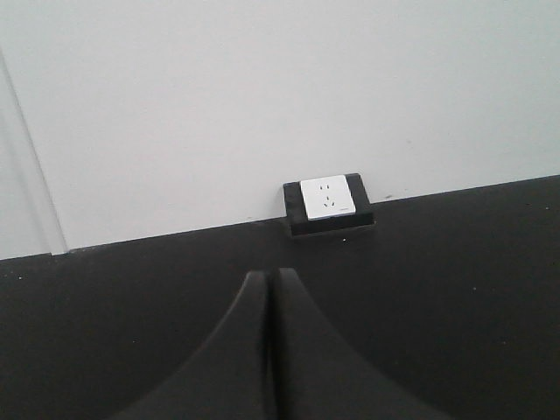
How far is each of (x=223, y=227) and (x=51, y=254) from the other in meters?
0.323

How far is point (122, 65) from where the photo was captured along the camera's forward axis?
2.301ft

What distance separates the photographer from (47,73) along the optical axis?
2.281ft

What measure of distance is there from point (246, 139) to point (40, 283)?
16.48 inches

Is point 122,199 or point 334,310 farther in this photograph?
point 122,199

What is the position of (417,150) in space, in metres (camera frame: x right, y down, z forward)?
(0.271, -0.073, 0.809)

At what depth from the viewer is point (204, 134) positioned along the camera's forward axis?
75.8 centimetres

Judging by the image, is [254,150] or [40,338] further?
[254,150]

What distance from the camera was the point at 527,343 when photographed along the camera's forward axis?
0.448 meters

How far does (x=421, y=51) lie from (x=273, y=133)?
28.9 centimetres

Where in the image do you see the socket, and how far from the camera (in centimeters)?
(327, 199), 76.2 centimeters

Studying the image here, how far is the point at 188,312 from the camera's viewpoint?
574mm

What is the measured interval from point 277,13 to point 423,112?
315 millimetres

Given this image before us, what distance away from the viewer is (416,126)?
2.594 ft

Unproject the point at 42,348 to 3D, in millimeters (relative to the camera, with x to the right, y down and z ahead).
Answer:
(-294, 202, 545)

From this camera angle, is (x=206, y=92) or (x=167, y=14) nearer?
(x=167, y=14)

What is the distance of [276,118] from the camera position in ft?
2.494

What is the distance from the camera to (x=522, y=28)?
0.739m
